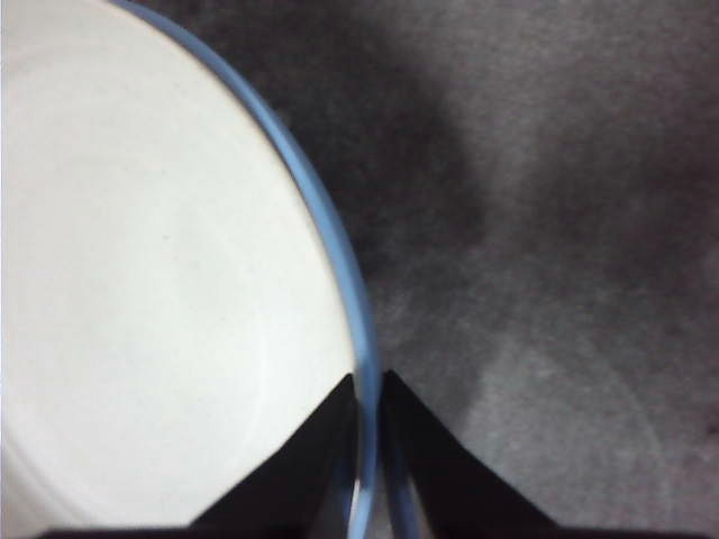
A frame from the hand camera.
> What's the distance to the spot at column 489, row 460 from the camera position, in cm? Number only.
14.9
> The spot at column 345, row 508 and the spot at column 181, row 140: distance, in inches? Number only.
4.0
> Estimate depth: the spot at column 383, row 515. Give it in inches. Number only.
6.3
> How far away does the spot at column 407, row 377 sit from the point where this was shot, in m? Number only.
0.154
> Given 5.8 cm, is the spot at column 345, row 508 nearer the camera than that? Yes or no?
no
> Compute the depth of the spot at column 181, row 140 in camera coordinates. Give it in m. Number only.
0.139
